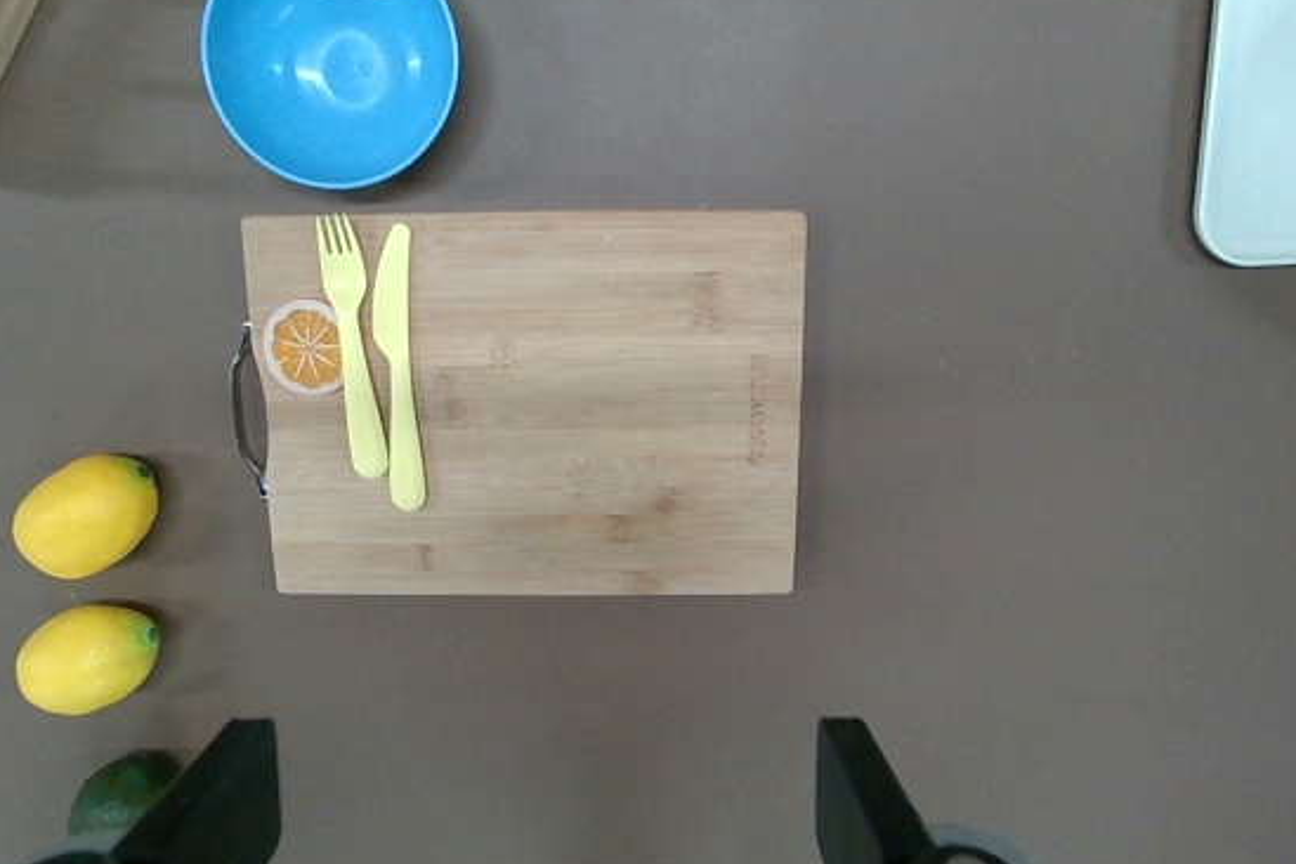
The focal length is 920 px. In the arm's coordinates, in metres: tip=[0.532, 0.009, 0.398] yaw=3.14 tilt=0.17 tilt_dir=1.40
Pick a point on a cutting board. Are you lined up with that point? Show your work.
Cutting board: pixel (612, 357)
Spot straight below the gripper: (606, 332)
Gap right in the image ≈ 0.003 m
Gap up in the image ≈ -0.015 m
Image right, in the arm's axes = (cos(yaw), sin(yaw)) = (cos(3.14), sin(3.14)) = (-1.000, 0.002)
Image up, in the arm's axes = (-sin(yaw), cos(yaw)) = (-0.002, -1.000)
Move = gap right × image right + gap up × image up = 0.003 × (-1.000, 0.002) + (-0.015) × (-0.002, -1.000) = (-0.003, 0.015) m
Goal = tip + move = (0.532, 0.009) + (-0.003, 0.015) = (0.529, 0.024) m
Distance to move = √((-0.003)² + 0.015²) = 0.015 m
Lined up (within 0.02 m)? 0.015 < 0.02, so yes
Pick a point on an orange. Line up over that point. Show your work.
Orange: pixel (303, 357)
Spot straight below the gripper: (606, 332)
Gap right in the image ≈ -0.181 m
Gap up in the image ≈ -0.010 m
Image right, in the arm's axes = (cos(yaw), sin(yaw)) = (cos(3.14), sin(3.14)) = (-1.000, 0.002)
Image up, in the arm's axes = (-sin(yaw), cos(yaw)) = (-0.002, -1.000)
Move = gap right × image right + gap up × image up = -0.181 × (-1.000, 0.002) + (-0.010) × (-0.002, -1.000) = (0.181, 0.010) m
Goal = tip + move = (0.532, 0.009) + (0.181, 0.010) = (0.713, 0.019) m
Distance to move = √(0.181² + 0.010²) = 0.181 m
Lined up already (within 0.02 m)? 0.181 ≥ 0.02, so no
